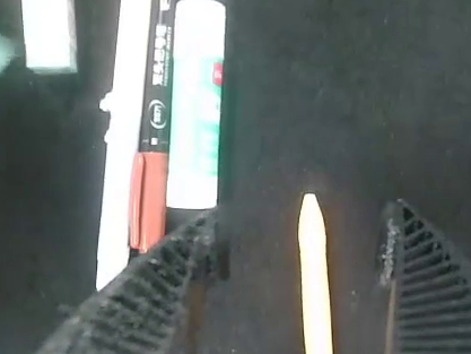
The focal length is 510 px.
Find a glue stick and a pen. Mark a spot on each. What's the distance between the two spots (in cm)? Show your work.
Glue stick: pixel (192, 186), depth ~ 19.4 cm
Pen: pixel (147, 210), depth ~ 19.8 cm
Gap in the image plane ~ 2.1 cm
Depth gap = 19.8 - 19.4 = 0.4 cm
Straight-line distance = sqrt(gap in the image plane**2 + depth gap**2) = sqrt(2.1**2 + 0.4**2) = 2.1 cm
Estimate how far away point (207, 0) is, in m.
0.199
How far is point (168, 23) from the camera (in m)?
0.203
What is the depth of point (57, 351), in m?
0.085
